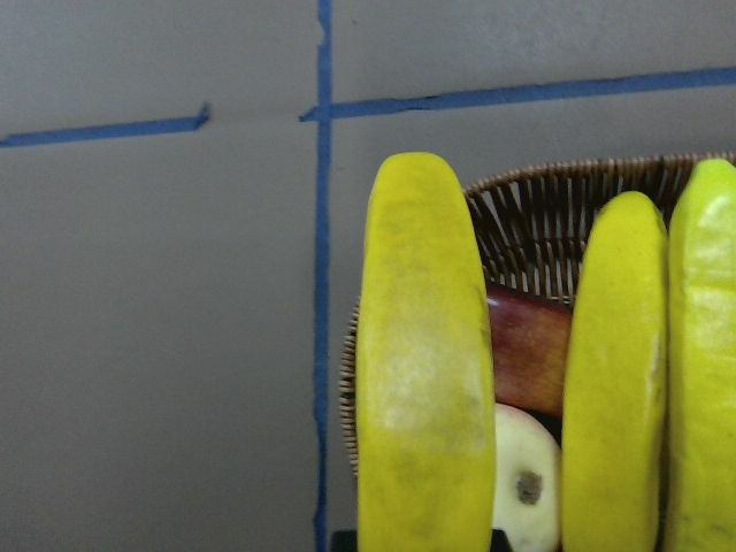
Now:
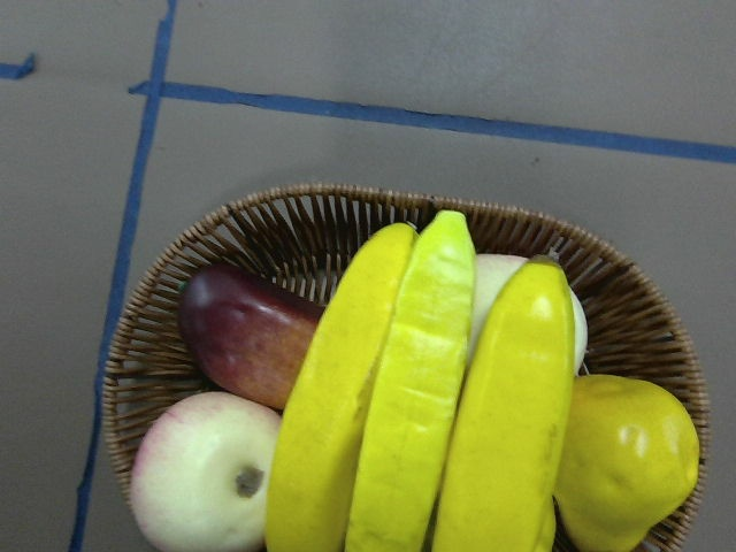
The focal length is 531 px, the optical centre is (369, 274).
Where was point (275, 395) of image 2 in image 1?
[527, 393]
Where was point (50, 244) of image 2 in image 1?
[248, 281]
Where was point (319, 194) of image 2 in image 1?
[529, 178]
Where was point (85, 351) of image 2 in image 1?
[299, 379]
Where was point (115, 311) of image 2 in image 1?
[322, 334]
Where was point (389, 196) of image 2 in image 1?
[611, 165]
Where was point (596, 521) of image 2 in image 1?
out of view
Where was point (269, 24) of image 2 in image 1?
[427, 26]
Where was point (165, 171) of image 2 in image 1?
[347, 191]
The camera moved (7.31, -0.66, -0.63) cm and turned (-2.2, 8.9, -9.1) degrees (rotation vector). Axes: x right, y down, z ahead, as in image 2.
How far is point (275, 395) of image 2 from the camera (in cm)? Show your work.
Same point in image 1: (527, 393)
Lens distortion: small
Without the rotation = (527, 393) rotated by (2.2, -8.9, 9.1) degrees = (422, 385)
Disparity in x = 422 - 275 = 147 px
Pixels from centre = 422 - 369 = 53 px
Depth = (focal length * move right - pixels from centre * move ahead) / disparity = (531 * 7.31 - 53 * (-0.63)) / 147 = (3881.61 - (-33.39)) / 147 = 3915 / 147 = 26.6 cm
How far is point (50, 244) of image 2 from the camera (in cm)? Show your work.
Same point in image 1: (248, 281)
Lens distortion: small
Without the rotation = (248, 281) rotated by (2.2, -8.9, 9.1) degrees = (160, 234)
Disparity in x = 160 - 50 = 110 px
Pixels from centre = 160 - 369 = -209 px
Depth = (focal length * move right - pixels from centre * move ahead) / disparity = (531 * 7.31 - (-209) * (-0.63)) / 110 = (3881.61 - 131.67) / 110 = 3749.94 / 110 = 34.1 cm
